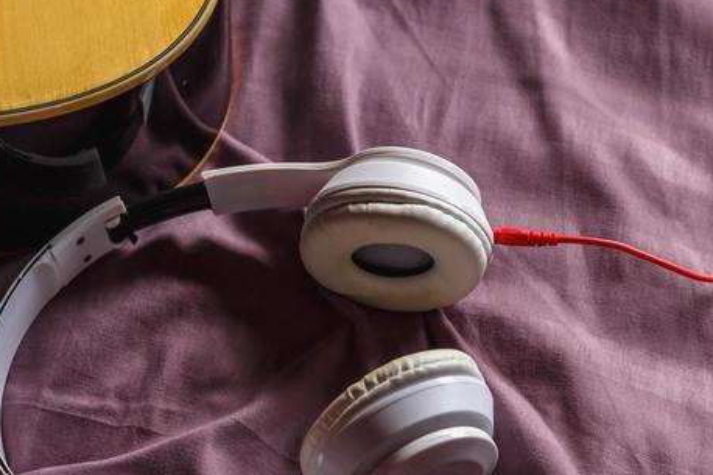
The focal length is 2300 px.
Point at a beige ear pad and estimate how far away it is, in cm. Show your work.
Position in the image: (393, 240)
Opposite edges: (301, 242), (488, 259)
Apparent size = √((488 - 301)² + (259 - 242)²) = 188 px
Real size ≈ 6.9 cm
Distance from the camera = focal length × real size / apparent size = 2300 × 6.9 / 188 = 84.4 cm
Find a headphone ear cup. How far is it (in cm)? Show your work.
Position in the image: (393, 416)
Opposite edges: (301, 469), (478, 369)
Apparent size = √((478 - 301)² + (469 - 369)²) = 203 px
Real size ≈ 7.0 cm
Distance from the camera = focal length × real size / apparent size = 2300 × 7.0 / 203 = 79.3 cm
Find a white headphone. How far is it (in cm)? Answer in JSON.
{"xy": [357, 433], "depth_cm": 79.1}
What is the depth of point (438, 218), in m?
0.82
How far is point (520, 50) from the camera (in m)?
0.97
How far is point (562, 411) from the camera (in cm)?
87.2
